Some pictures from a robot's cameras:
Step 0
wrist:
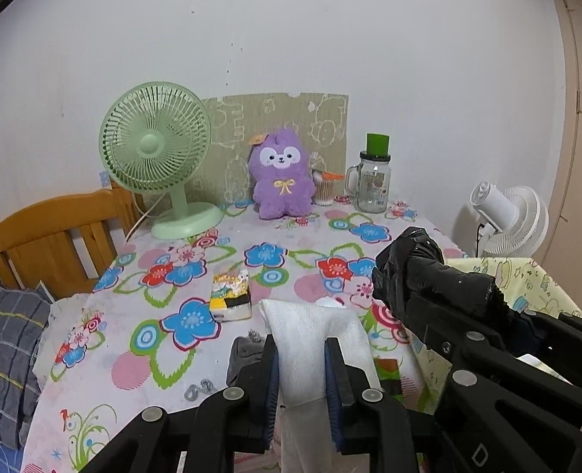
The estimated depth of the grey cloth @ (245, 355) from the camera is eight inches.
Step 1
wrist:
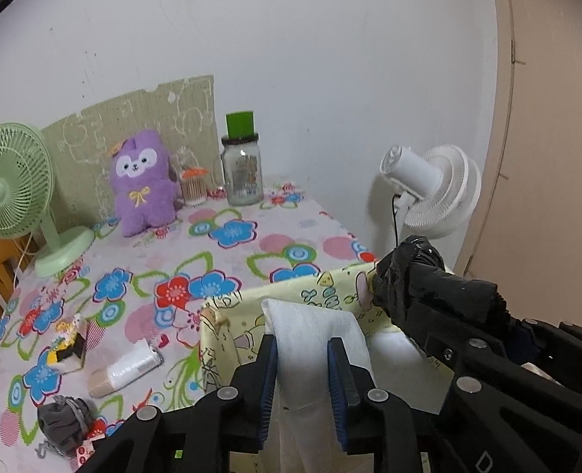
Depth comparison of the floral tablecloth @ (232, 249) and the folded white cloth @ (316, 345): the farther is the floral tablecloth.
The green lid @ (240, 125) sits eighteen inches from the camera.
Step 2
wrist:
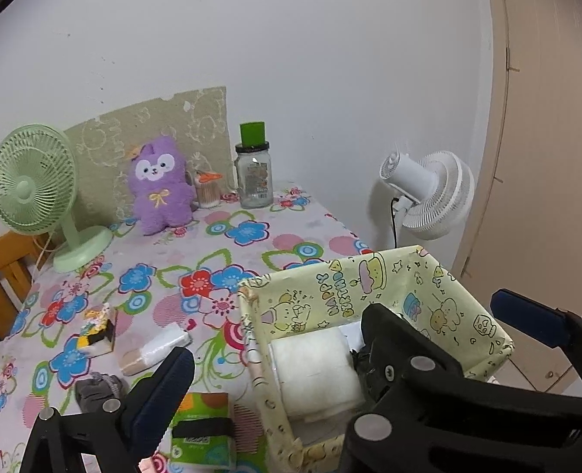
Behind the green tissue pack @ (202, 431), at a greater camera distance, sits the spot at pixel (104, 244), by twelve inches.
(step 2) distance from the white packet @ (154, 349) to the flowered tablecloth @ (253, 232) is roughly eleven inches
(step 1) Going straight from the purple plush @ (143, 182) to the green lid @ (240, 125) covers eight inches.
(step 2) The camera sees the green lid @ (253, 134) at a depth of twenty inches.
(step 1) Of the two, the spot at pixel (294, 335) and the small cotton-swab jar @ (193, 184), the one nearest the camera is the spot at pixel (294, 335).
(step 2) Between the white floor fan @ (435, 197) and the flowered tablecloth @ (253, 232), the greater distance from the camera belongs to the white floor fan.
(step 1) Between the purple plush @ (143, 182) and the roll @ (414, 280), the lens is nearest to the roll.
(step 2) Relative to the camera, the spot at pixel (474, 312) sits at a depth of seven inches.
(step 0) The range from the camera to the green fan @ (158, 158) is sixteen inches.
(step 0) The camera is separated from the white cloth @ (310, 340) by four inches.
